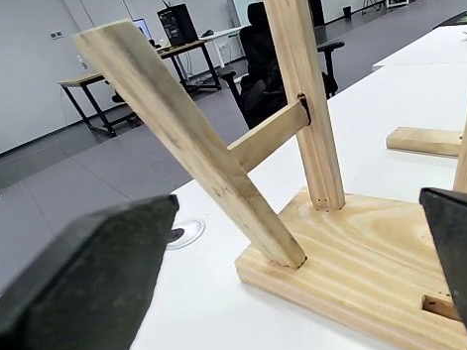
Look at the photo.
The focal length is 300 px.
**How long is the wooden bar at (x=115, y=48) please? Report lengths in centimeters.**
The maximum extent of the wooden bar at (x=115, y=48) is roughly 21.1 cm.

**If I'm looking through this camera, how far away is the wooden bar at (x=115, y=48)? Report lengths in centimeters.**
The wooden bar at (x=115, y=48) is at a depth of 15.2 cm.

